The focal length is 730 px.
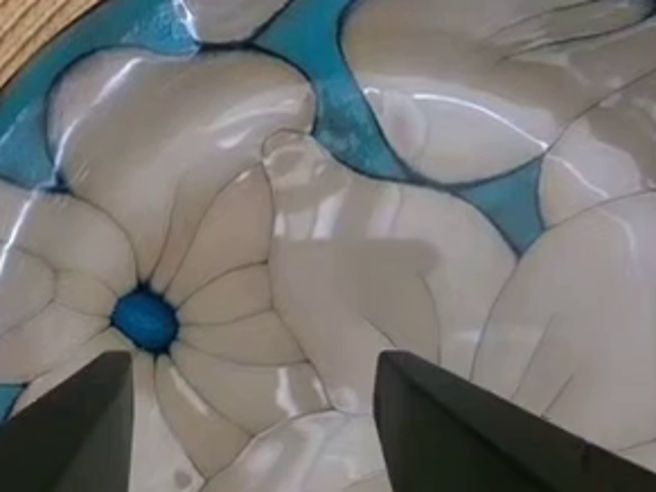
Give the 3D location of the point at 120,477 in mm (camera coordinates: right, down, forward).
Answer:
(-26, 30, 90)

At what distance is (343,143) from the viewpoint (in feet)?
0.546

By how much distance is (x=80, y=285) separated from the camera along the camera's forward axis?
0.156 m

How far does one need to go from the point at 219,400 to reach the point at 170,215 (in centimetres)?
4.4

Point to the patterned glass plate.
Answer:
(364, 229)

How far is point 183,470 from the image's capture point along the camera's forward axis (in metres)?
0.165

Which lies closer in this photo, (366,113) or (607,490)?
(607,490)

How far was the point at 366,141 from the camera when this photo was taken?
0.167 meters

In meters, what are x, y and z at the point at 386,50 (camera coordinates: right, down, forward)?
(0.012, -0.042, 0.163)

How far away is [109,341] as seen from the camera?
0.524ft

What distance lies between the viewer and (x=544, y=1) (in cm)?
16.1

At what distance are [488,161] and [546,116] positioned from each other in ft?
0.051

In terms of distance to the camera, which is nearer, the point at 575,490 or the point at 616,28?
the point at 575,490

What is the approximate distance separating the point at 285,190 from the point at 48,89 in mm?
56

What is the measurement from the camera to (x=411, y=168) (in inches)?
6.69

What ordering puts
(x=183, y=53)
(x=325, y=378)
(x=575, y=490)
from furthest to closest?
(x=325, y=378) > (x=183, y=53) > (x=575, y=490)

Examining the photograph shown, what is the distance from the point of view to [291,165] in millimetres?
165

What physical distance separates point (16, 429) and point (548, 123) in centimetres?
13.7
